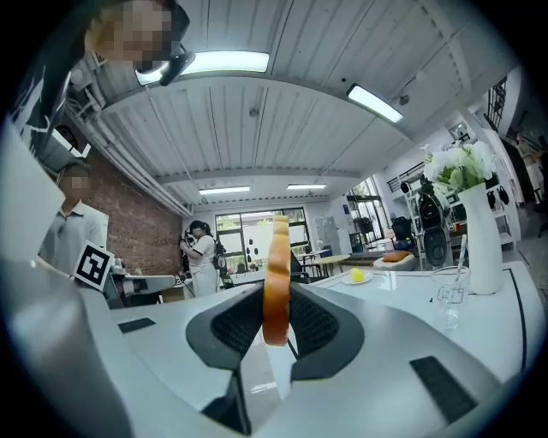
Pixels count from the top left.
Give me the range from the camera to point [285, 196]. 15.7 ft
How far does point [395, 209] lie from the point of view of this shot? 14.0 ft
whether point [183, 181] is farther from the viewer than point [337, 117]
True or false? True
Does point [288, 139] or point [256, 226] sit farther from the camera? Point [256, 226]
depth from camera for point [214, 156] 7.4 ft
